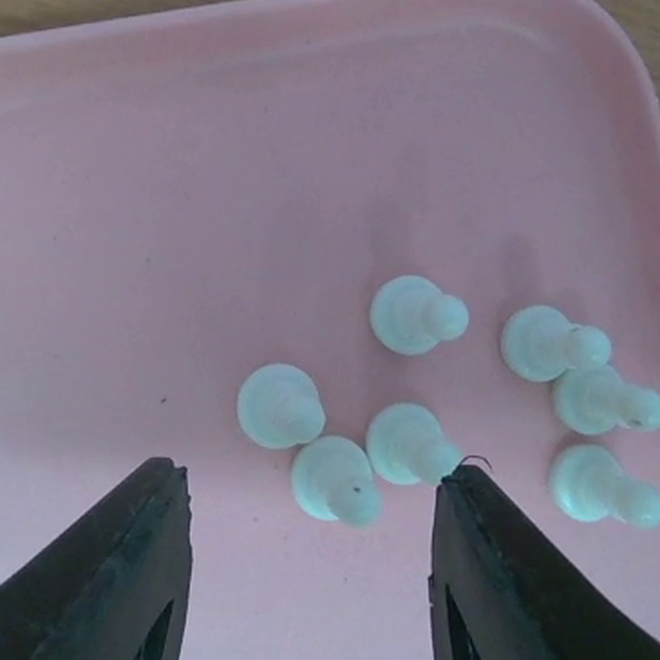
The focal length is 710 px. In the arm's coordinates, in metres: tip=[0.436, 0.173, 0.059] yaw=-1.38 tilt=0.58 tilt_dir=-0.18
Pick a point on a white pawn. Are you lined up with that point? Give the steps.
White pawn: at (590, 485)
Going straight down, the gripper lands at: (270, 448)
Gap right in the picture ≈ 0.066 m
Gap up in the picture ≈ -0.009 m
Picture right, in the arm's axes = (cos(yaw), sin(yaw)) = (cos(-1.38), sin(-1.38)) = (0.190, -0.982)
Picture up, in the arm's axes = (-sin(yaw), cos(yaw)) = (0.982, 0.190)
Move = gap right · picture right + gap up · picture up = 0.066 · (0.190, -0.982) + (-0.009) · (0.982, 0.190) = (0.004, -0.067) m
Target = tip + move = (0.436, 0.173) + (0.004, -0.067) = (0.440, 0.106) m
Distance to move = √(0.004² + (-0.067)²) = 0.067 m
Lined up (within 0.02 m)? 0.067 ≥ 0.02, so no
